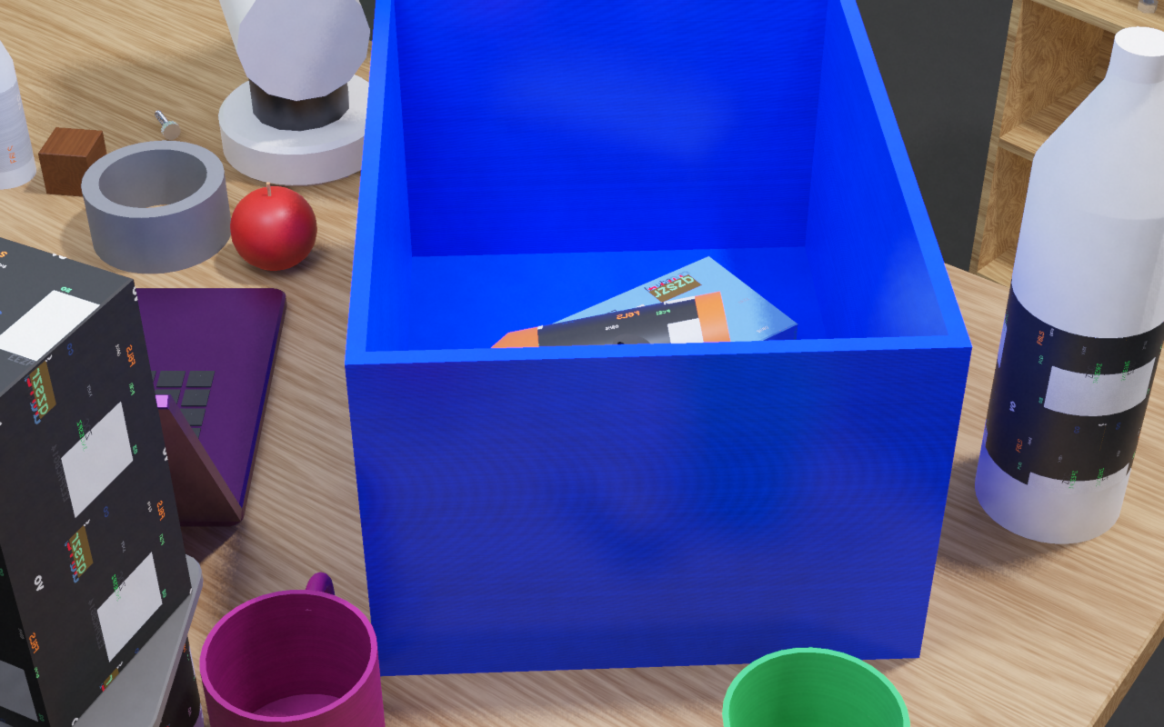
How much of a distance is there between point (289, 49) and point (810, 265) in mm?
403

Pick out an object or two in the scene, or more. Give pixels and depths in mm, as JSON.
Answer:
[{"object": "bottle", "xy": [1082, 311], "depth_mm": 990}]

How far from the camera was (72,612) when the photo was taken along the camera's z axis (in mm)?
729

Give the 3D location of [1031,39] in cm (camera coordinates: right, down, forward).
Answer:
(54.1, -39.0, 222.4)

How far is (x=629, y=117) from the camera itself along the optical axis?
4.106ft

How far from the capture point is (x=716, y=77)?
1.24 metres

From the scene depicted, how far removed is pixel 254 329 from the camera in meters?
1.24

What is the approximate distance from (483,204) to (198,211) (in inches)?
7.83

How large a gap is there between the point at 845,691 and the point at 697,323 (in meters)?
0.24

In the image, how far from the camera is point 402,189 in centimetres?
122.1

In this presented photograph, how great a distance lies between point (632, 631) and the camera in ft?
3.28

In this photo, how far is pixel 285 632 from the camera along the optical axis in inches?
38.06

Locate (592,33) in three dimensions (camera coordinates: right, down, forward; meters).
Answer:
(0.007, -0.216, 1.210)

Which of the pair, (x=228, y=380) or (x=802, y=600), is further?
(x=228, y=380)

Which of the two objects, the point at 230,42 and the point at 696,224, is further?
the point at 230,42

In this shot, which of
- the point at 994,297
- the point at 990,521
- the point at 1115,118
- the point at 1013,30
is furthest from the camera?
the point at 1013,30

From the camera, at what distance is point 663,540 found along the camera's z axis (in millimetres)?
958

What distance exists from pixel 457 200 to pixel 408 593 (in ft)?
1.28
